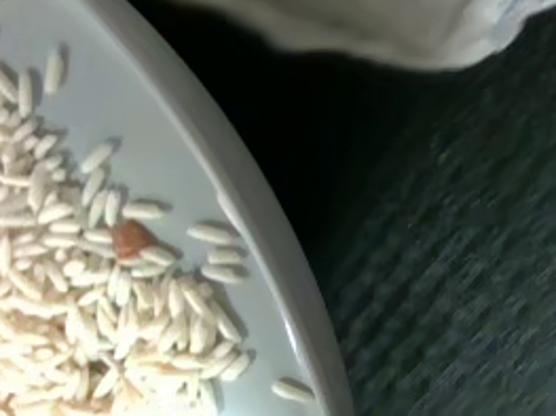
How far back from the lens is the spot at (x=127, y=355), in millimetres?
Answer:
From the look of it, the spot at (x=127, y=355) is 118 millimeters from the camera.
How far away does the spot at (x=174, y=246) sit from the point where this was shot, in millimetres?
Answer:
From the lens, the spot at (x=174, y=246) is about 113 millimeters away.
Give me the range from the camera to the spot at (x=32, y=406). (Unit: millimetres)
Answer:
The camera is separated from the spot at (x=32, y=406) by 124 millimeters.
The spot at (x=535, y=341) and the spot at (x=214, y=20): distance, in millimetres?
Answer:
The direct distance between the spot at (x=535, y=341) and the spot at (x=214, y=20) works out to 79 millimeters.
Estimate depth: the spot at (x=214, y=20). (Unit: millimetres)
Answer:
The camera's distance to the spot at (x=214, y=20) comes out to 121 millimeters.
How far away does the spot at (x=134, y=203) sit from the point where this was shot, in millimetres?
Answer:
The estimated depth of the spot at (x=134, y=203) from the camera is 113 millimeters.
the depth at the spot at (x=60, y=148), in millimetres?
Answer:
From where the picture was taken, the spot at (x=60, y=148) is about 115 millimeters away.
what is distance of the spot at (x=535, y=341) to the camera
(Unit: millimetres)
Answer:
The image puts the spot at (x=535, y=341) at a depth of 114 millimeters.
